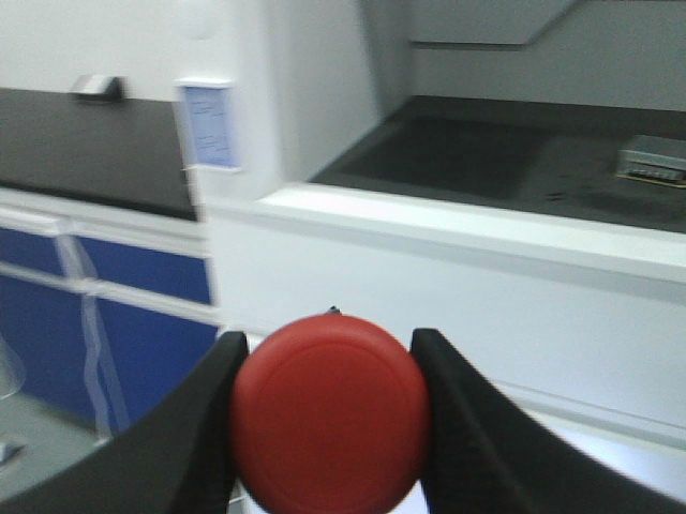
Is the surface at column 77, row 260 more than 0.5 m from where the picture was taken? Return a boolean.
True
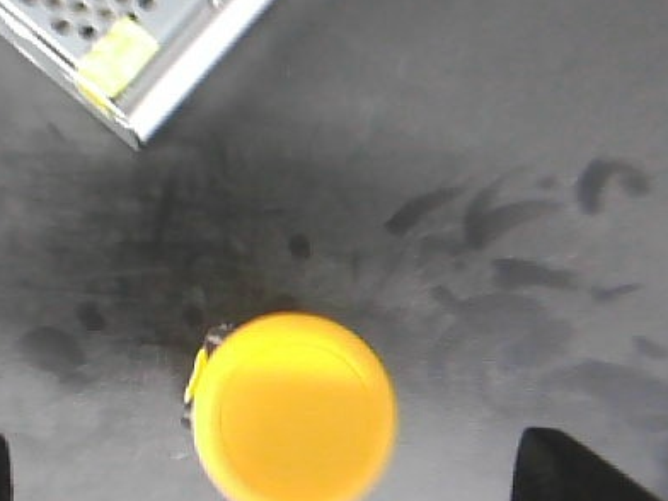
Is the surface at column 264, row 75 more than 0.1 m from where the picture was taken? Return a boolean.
True
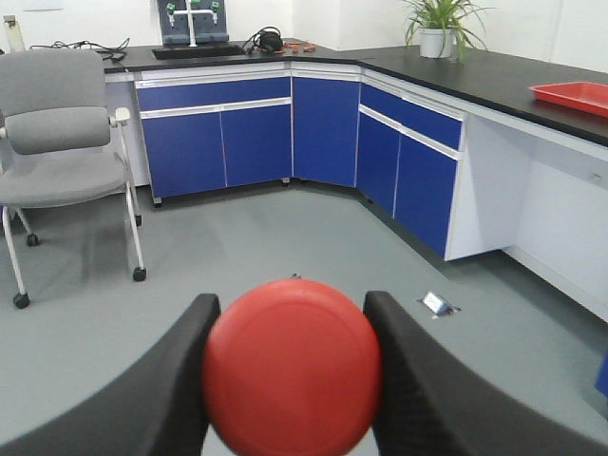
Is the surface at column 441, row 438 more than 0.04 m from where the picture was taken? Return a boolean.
True
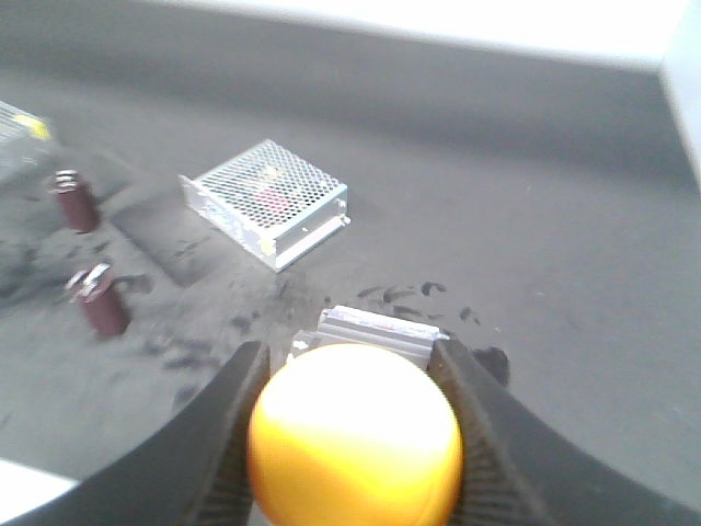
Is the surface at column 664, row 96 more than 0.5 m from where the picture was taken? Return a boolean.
True
